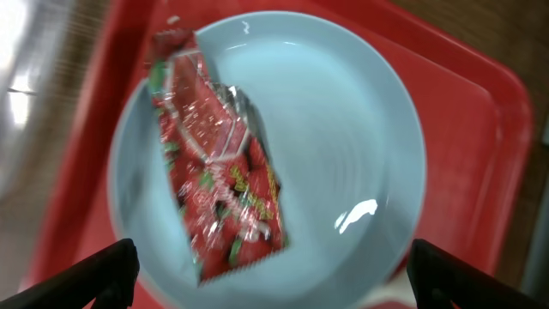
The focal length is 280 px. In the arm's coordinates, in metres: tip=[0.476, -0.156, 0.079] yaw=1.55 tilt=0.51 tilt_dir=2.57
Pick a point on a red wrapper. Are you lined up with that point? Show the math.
Red wrapper: pixel (226, 185)
Spot straight below the gripper: (240, 210)
Offset right in the image: about -0.008 m
Offset up in the image: about 0.015 m
Image right, in the arm's axes = (cos(yaw), sin(yaw)) = (cos(1.55), sin(1.55)) = (0.021, 1.000)
Image up, in the arm's axes = (-sin(yaw), cos(yaw)) = (-1.000, 0.021)
Move = offset right * image right + offset up * image up = -0.008 * (0.021, 1.000) + 0.015 * (-1.000, 0.021) = (-0.015, -0.008) m
Target = tip + move = (0.476, -0.156) + (-0.015, -0.008) = (0.461, -0.164) m
Distance to move = sqrt((-0.015)^2 + (-0.008)^2) = 0.017 m
Lined up (within 0.02 m)? 0.017 < 0.02, so yes
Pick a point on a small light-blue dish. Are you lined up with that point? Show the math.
Small light-blue dish: pixel (324, 89)
Spot straight below the gripper: (240, 210)
Offset right in the image: about 0.055 m
Offset up in the image: about 0.074 m
Image right, in the arm's axes = (cos(yaw), sin(yaw)) = (cos(1.55), sin(1.55)) = (0.021, 1.000)
Image up, in the arm's axes = (-sin(yaw), cos(yaw)) = (-1.000, 0.021)
Move = offset right * image right + offset up * image up = 0.055 * (0.021, 1.000) + 0.074 * (-1.000, 0.021) = (-0.073, 0.057) m
Target = tip + move = (0.476, -0.156) + (-0.073, 0.057) = (0.403, -0.099) m
Distance to move = sqrt((-0.073)^2 + 0.057^2) = 0.093 m
Lined up (within 0.02 m)? 0.093 >= 0.02, so no
